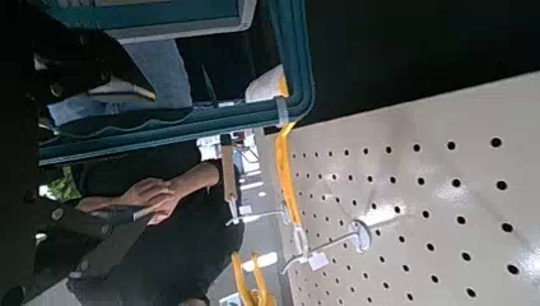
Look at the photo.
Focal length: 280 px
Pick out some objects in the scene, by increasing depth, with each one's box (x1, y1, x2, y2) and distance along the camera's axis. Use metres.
- white pegboard: [289, 74, 540, 306]; 0.213 m
- yellow strap: [275, 122, 302, 226]; 0.272 m
- metal pegboard hook: [281, 219, 372, 274]; 0.308 m

